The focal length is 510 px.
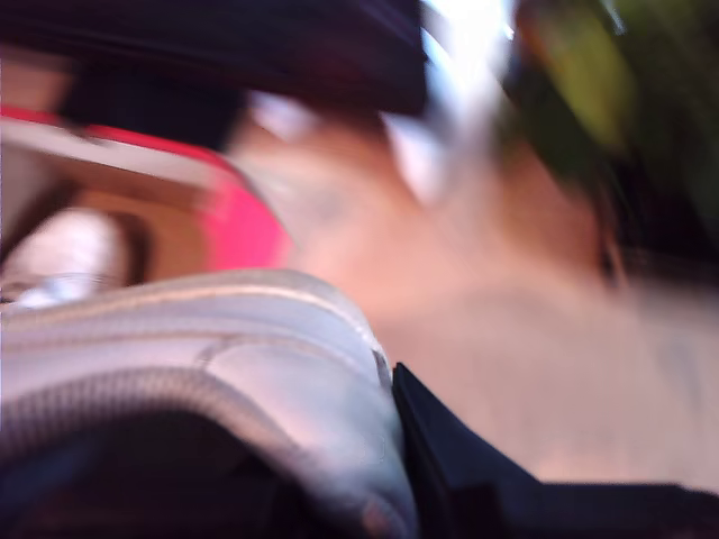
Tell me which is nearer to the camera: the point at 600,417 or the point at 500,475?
the point at 500,475

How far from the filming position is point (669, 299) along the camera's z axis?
1.139ft

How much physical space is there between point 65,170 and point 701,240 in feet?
1.423

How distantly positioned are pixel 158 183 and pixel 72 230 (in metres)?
0.081

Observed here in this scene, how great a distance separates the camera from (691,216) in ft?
1.042

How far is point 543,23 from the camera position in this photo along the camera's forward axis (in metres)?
0.299

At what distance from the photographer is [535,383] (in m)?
0.343

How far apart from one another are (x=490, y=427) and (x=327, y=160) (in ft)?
0.799

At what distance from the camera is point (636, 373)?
1.104 feet

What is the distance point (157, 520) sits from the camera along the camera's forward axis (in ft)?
0.173

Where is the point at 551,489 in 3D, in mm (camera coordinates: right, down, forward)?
(21, 24, 57)

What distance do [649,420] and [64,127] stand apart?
41.7cm

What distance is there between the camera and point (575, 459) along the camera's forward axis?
324 mm

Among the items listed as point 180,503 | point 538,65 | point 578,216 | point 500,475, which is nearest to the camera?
point 180,503

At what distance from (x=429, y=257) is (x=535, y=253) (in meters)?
0.076

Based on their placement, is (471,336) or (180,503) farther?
(471,336)

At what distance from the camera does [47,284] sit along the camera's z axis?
1.160 feet

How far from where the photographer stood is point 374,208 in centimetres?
40.5

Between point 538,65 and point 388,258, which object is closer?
point 538,65

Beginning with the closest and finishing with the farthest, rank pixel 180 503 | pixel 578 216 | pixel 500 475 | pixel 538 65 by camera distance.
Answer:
1. pixel 180 503
2. pixel 500 475
3. pixel 538 65
4. pixel 578 216

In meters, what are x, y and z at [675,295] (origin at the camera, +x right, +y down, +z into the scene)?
(0.209, 0.018, 0.347)

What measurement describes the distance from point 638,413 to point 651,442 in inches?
0.72

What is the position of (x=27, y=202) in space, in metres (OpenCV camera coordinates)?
(-0.261, -0.052, 0.396)
